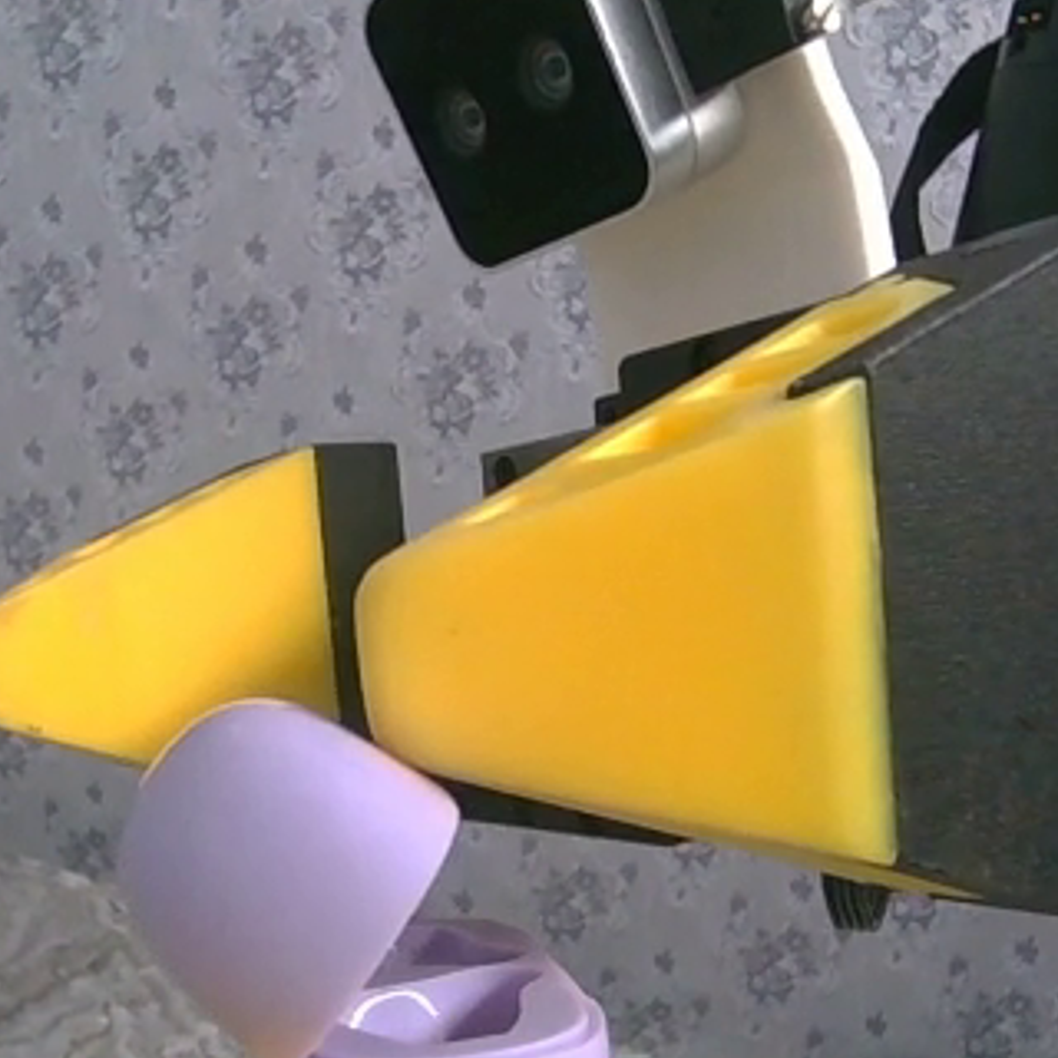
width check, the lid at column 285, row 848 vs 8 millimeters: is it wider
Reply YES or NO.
YES
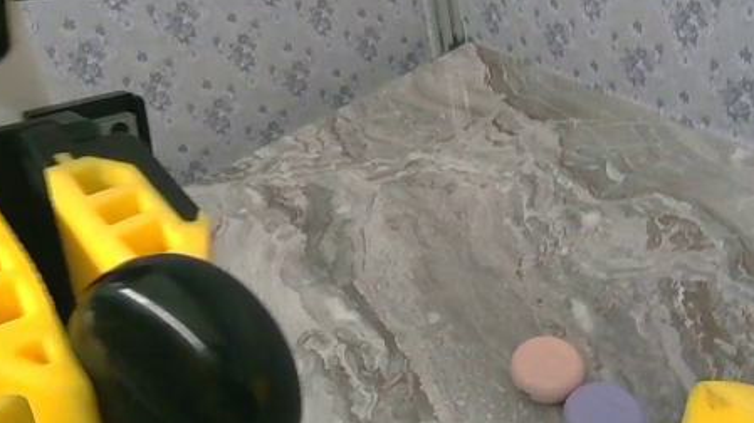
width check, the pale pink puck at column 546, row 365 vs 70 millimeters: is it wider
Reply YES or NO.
NO
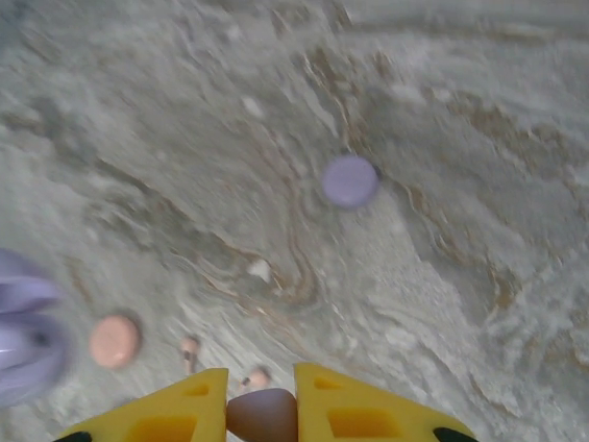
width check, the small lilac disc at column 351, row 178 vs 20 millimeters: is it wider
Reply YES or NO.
YES
